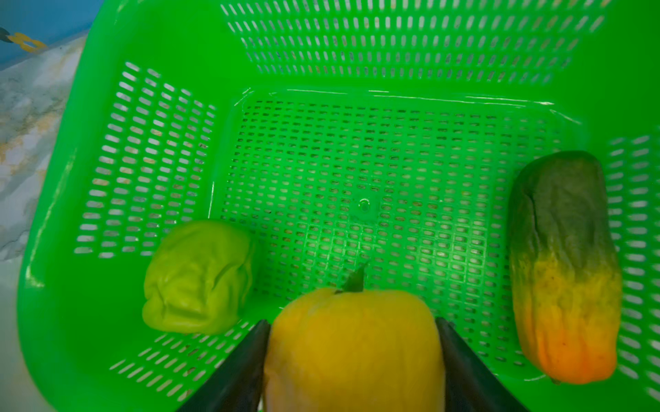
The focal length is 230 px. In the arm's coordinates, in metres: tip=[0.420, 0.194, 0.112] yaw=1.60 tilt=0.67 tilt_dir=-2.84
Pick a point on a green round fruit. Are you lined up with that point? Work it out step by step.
Green round fruit: pixel (198, 278)
Spot straight below the gripper: (345, 330)
Error right in the image ≈ -0.097 m
Error up in the image ≈ 0.014 m
Image right, in the arm's axes = (cos(yaw), sin(yaw)) = (cos(1.60), sin(1.60)) = (-0.029, 1.000)
Image up, in the arm's axes = (-sin(yaw), cos(yaw)) = (-1.000, -0.029)
Move = error right · image right + error up · image up = -0.097 · (-0.029, 1.000) + 0.014 · (-1.000, -0.029) = (-0.011, -0.097) m
Target = tip + move = (0.420, 0.194) + (-0.011, -0.097) = (0.409, 0.097) m
Distance to move = √((-0.011)² + (-0.097)²) = 0.098 m
Lined up (within 0.02 m)? 0.098 ≥ 0.02, so no
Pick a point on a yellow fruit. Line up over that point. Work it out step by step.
Yellow fruit: pixel (353, 349)
Spot straight below the gripper: (345, 330)
Error right in the image ≈ 0.008 m
Error up in the image ≈ 0.004 m
Image right, in the arm's axes = (cos(yaw), sin(yaw)) = (cos(1.60), sin(1.60)) = (-0.029, 1.000)
Image up, in the arm's axes = (-sin(yaw), cos(yaw)) = (-1.000, -0.029)
Move = error right · image right + error up · image up = 0.008 · (-0.029, 1.000) + 0.004 · (-1.000, -0.029) = (-0.004, 0.008) m
Target = tip + move = (0.420, 0.194) + (-0.004, 0.008) = (0.416, 0.202) m
Distance to move = √((-0.004)² + 0.008²) = 0.009 m
Lined up to begin with (within 0.02 m)? 0.009 < 0.02, so yes
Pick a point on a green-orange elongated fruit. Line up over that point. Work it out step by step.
Green-orange elongated fruit: pixel (564, 272)
Spot straight below the gripper: (345, 330)
Error right in the image ≈ 0.108 m
Error up in the image ≈ 0.018 m
Image right, in the arm's axes = (cos(yaw), sin(yaw)) = (cos(1.60), sin(1.60)) = (-0.029, 1.000)
Image up, in the arm's axes = (-sin(yaw), cos(yaw)) = (-1.000, -0.029)
Move = error right · image right + error up · image up = 0.108 · (-0.029, 1.000) + 0.018 · (-1.000, -0.029) = (-0.021, 0.107) m
Target = tip + move = (0.420, 0.194) + (-0.021, 0.107) = (0.399, 0.301) m
Distance to move = √((-0.021)² + 0.107²) = 0.109 m
Lined up to begin with (within 0.02 m)? 0.109 ≥ 0.02, so no
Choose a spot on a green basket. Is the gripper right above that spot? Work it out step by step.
Green basket: pixel (107, 321)
Spot straight below the gripper: (345, 330)
Error right in the image ≈ -0.177 m
Error up in the image ≈ -0.016 m (measured parallel to the ground, though from here the point appears above the landing spot)
Image right, in the arm's axes = (cos(yaw), sin(yaw)) = (cos(1.60), sin(1.60)) = (-0.029, 1.000)
Image up, in the arm's axes = (-sin(yaw), cos(yaw)) = (-1.000, -0.029)
Move = error right · image right + error up · image up = -0.177 · (-0.029, 1.000) + (-0.016) · (-1.000, -0.029) = (0.021, -0.177) m
Target = tip + move = (0.420, 0.194) + (0.021, -0.177) = (0.441, 0.017) m
Distance to move = √(0.021² + (-0.177)²) = 0.178 m
Lined up (within 0.02 m)? 0.178 ≥ 0.02, so no
